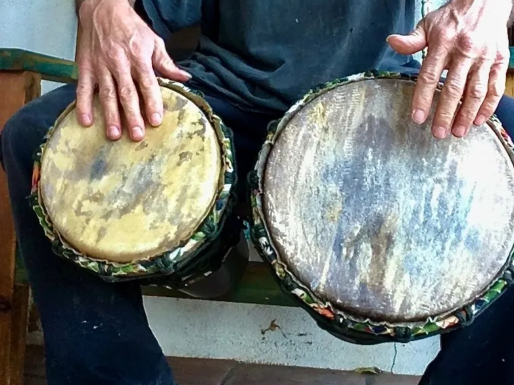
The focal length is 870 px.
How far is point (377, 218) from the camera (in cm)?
101.5
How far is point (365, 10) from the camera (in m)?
1.368
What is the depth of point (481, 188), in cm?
102.0
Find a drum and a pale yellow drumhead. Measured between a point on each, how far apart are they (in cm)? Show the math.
Drum: pixel (387, 213), depth ≈ 101.7 cm
Pale yellow drumhead: pixel (131, 183), depth ≈ 105.4 cm
Gap in the image plane ≈ 30.6 cm
Depth gap = 105.4 − 101.7 = 3.7 cm
Straight-line distance = √(gap in the image plane² + depth gap²) = √(30.6² + 3.7²) = 30.8 cm
